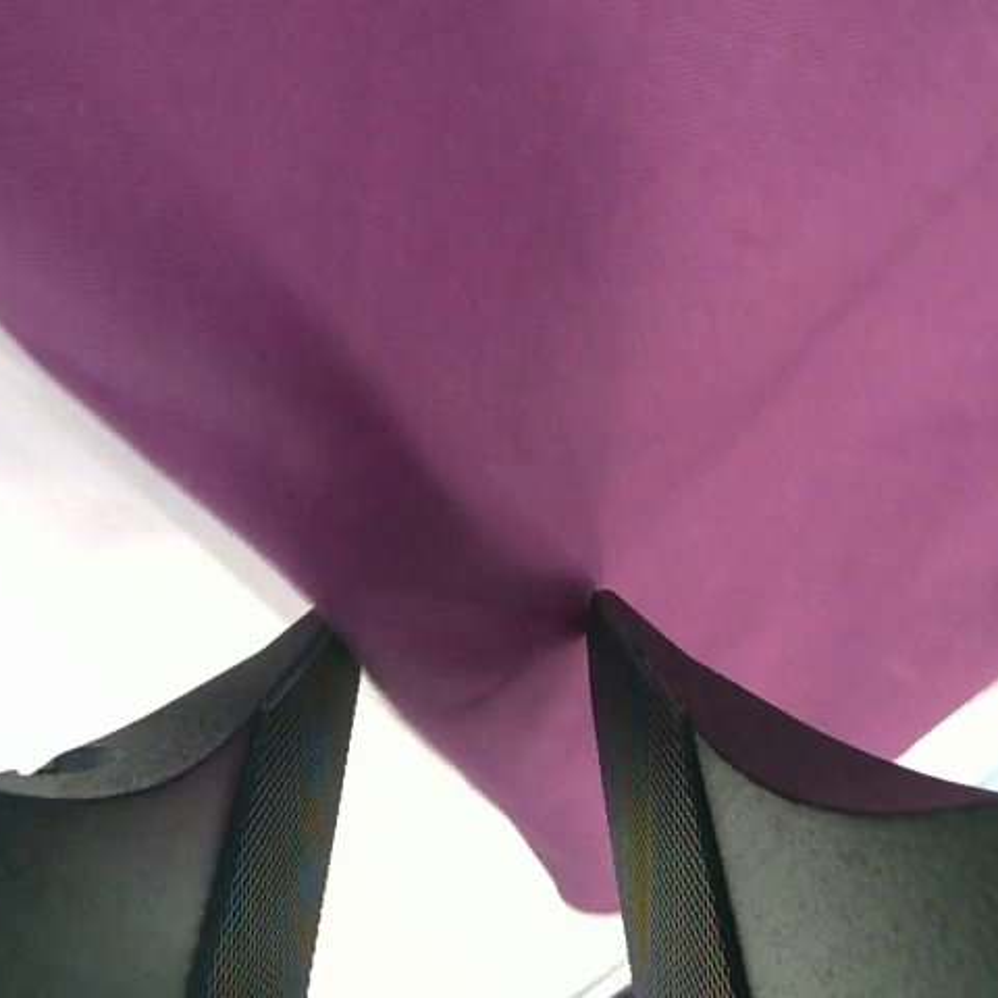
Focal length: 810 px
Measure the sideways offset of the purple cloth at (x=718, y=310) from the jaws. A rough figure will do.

The left/right displacement of the purple cloth at (x=718, y=310) relative to the tool tip is 4 cm right.

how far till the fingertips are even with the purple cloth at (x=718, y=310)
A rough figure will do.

The approach depth from the fingertips to the purple cloth at (x=718, y=310) is about 3 cm.

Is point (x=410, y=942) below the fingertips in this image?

Yes.

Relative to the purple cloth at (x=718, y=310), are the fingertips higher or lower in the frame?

The fingertips are lower in the frame.

